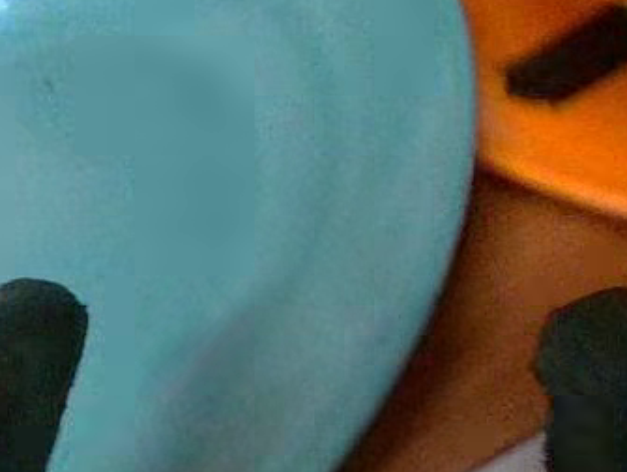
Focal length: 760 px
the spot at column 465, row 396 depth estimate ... 12.0 cm
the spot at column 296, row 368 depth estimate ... 11.6 cm
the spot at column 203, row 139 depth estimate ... 16.3 cm
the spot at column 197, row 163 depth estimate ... 16.0 cm
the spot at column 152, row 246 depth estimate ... 15.2 cm
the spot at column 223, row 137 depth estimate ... 16.1 cm
